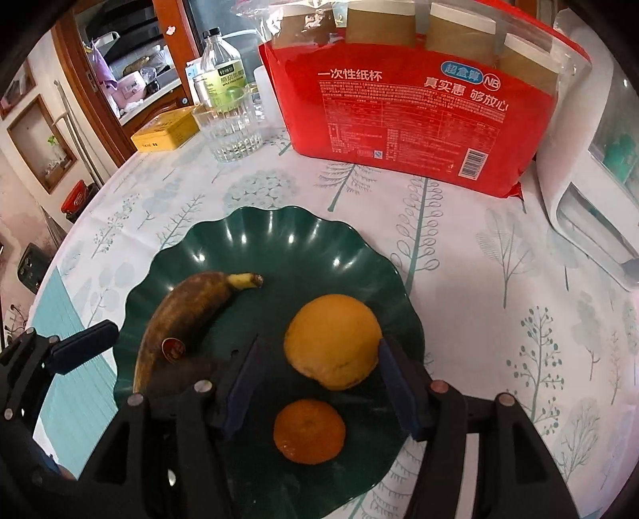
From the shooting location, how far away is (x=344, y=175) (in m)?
0.252

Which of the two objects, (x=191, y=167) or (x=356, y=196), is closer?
(x=356, y=196)

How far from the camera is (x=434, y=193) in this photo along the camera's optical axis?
22.8cm

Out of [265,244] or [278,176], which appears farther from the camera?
[278,176]

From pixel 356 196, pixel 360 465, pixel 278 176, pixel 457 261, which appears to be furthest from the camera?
pixel 278 176

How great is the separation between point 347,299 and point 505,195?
24.2 centimetres

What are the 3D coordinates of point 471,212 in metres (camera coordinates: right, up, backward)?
(0.155, 0.064, -0.211)

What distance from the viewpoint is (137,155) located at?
39.9cm

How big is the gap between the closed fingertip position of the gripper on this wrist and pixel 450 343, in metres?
0.098

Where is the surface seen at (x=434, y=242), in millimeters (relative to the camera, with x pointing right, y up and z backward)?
(101, 28, -198)

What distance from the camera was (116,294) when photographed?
21.0 centimetres

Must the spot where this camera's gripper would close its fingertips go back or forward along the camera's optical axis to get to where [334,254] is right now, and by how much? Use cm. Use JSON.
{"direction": "forward", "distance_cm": 5.1}

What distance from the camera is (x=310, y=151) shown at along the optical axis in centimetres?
26.4

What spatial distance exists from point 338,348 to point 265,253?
0.112 metres

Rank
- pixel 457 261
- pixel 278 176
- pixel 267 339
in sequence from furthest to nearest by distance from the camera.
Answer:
pixel 278 176
pixel 457 261
pixel 267 339

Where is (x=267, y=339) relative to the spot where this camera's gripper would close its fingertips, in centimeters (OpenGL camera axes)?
(-3.8, -0.9, -3.6)

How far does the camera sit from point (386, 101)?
0.552 ft

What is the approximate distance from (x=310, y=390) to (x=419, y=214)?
0.591 feet

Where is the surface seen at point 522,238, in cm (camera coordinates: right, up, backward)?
(21.2, 3.8, -18.9)

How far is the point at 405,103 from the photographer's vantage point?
0.163m

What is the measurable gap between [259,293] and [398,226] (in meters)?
0.134

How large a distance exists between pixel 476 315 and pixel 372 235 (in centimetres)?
11.2

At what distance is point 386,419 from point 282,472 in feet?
0.249

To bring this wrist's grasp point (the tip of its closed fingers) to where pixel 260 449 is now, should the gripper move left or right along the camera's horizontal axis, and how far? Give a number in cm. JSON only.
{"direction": "left", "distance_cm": 4.1}

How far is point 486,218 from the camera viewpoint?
205 millimetres

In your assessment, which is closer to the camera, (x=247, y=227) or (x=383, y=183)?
(x=247, y=227)

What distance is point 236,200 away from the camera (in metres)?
0.252
